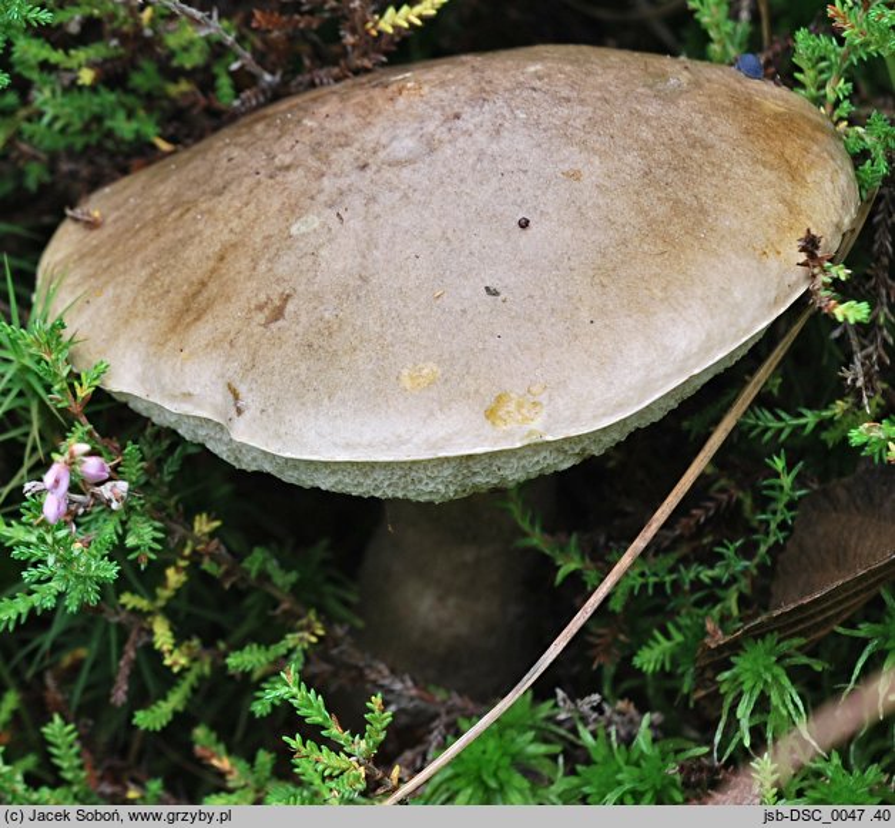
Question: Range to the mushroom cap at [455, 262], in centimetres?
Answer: Depth: 18.6 cm.

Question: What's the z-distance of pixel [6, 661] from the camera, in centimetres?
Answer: The depth is 26.2 cm.

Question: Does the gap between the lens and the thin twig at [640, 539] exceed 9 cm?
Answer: Yes.

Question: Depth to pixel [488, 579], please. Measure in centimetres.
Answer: Maybe 25.0 cm.

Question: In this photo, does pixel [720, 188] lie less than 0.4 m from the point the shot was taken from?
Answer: Yes.

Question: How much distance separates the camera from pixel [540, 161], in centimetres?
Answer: Pixel [540, 161] sits about 19.4 cm away.

